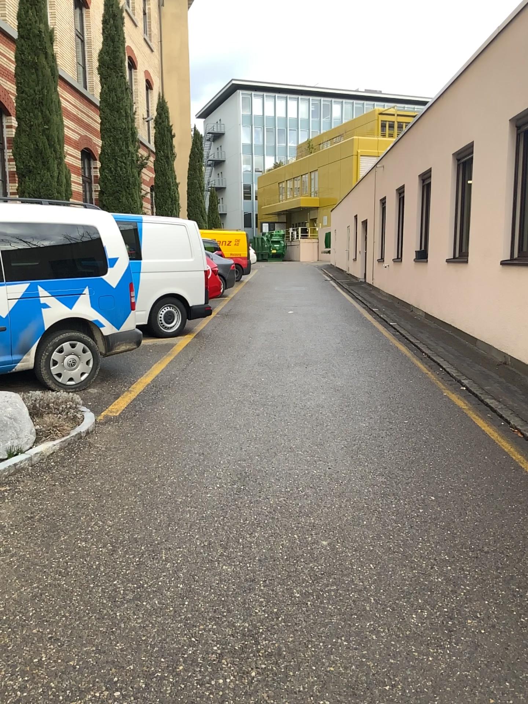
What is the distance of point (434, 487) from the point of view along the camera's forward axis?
147 inches

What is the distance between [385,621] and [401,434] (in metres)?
2.33

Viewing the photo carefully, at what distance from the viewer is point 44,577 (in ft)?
8.76

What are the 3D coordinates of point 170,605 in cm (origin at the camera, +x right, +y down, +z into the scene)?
(-39, 111, 249)

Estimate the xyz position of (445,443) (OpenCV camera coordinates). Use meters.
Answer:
(1.40, 0.75, 4.48)

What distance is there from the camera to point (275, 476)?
3.86 m

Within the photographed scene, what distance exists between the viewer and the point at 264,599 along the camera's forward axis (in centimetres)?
254

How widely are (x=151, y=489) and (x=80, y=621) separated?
4.12 feet

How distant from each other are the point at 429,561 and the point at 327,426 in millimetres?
1971

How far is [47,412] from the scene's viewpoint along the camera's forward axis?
4426 mm

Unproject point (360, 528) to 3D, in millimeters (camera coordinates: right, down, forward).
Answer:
(531, 1001, 3189)

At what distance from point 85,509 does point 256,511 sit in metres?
0.97

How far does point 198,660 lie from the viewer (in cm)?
217

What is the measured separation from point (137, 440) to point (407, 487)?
2.00m

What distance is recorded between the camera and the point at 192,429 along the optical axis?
466 cm

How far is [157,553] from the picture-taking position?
2.89 m

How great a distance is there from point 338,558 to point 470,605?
25.0 inches

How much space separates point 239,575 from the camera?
2.72 m
